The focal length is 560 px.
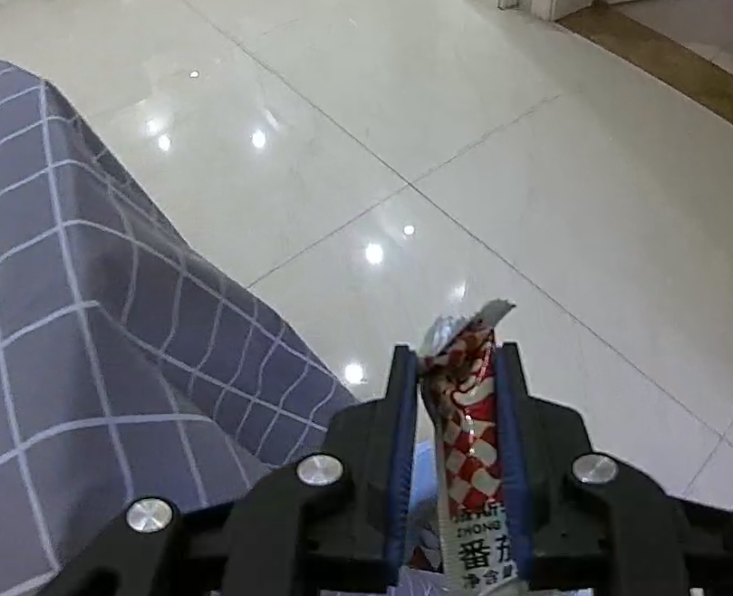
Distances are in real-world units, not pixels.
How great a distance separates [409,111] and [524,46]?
0.457 m

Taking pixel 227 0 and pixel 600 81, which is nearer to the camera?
pixel 600 81

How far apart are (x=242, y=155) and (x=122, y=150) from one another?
328 millimetres

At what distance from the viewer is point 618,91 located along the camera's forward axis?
1.286 meters

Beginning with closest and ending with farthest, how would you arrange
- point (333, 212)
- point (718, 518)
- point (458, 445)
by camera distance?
point (718, 518) < point (458, 445) < point (333, 212)

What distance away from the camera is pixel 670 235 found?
1.012m

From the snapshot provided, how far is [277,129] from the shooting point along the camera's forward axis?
125.0 centimetres

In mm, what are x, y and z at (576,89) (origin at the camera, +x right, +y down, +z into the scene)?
(536, -535, 1293)

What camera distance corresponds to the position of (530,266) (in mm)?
997

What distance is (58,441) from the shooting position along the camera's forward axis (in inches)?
4.93

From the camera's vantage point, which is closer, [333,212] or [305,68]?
[333,212]

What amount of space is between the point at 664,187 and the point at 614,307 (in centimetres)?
36.6

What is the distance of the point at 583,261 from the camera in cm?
99.4

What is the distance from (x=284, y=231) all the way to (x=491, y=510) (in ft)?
3.310

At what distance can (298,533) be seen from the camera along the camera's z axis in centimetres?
6.8

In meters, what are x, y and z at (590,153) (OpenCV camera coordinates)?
(0.501, -0.321, 1.153)

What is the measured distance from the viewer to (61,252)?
0.540 ft

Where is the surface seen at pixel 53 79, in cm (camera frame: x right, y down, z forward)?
(-102.5, -64.0, 147.9)

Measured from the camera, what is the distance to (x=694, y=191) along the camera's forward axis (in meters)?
1.076

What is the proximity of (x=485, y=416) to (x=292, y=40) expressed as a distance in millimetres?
1584

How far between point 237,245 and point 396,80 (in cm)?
61.4

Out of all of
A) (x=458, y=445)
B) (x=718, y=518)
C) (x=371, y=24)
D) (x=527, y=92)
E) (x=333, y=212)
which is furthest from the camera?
(x=371, y=24)
